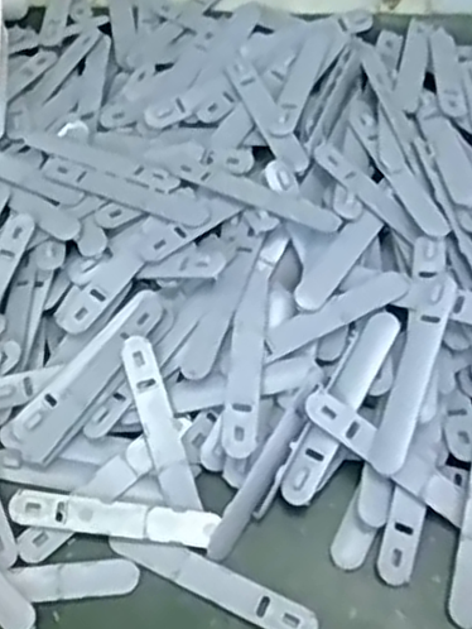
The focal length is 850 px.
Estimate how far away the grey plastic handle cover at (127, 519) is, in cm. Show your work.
Edges: (9, 505), (215, 531)
Actual span ≈ 9.3 cm
Span in pixels = √((215 - 9)² + (531 - 505)²) = 208 px
Depth = focal length × actual span / span in pixels = 850 × 9.3 / 208 = 38.0 cm
